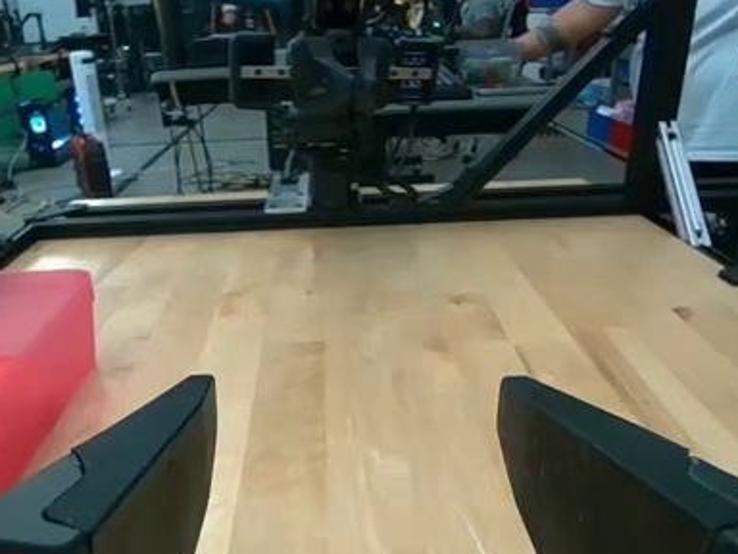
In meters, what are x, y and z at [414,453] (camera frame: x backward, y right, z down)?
(-0.352, 0.025, 0.100)

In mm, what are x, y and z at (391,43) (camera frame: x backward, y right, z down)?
(-566, 18, -207)

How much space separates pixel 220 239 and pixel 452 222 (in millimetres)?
280

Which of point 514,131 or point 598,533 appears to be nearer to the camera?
point 598,533

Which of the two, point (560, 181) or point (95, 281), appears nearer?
point (95, 281)

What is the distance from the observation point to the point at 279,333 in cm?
50.0

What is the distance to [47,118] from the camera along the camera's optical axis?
383.9 centimetres

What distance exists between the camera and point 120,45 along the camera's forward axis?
3888 mm

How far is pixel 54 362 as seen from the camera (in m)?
0.385

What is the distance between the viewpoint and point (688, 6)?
704mm

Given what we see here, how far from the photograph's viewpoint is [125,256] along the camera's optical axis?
684mm

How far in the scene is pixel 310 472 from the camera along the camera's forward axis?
33.7cm

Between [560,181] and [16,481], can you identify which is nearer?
[16,481]

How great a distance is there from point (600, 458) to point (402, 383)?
1.147 feet

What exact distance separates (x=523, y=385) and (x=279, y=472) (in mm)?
262

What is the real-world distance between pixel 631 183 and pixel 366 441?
0.567 m

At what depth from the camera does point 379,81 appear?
55.4 cm

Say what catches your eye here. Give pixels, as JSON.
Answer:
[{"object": "white shirt", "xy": [733, 49]}]
